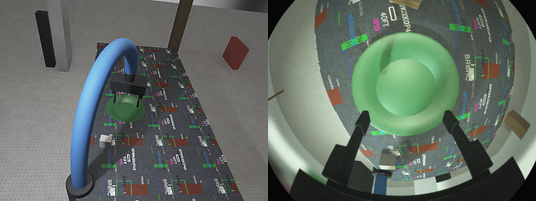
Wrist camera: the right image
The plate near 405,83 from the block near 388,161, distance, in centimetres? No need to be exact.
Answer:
22
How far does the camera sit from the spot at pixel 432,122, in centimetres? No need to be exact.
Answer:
17
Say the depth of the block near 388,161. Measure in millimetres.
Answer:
214
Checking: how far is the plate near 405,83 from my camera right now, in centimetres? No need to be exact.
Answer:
15
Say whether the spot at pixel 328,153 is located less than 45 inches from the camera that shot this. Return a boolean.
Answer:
false
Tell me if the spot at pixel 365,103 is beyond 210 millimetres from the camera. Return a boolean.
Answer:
false
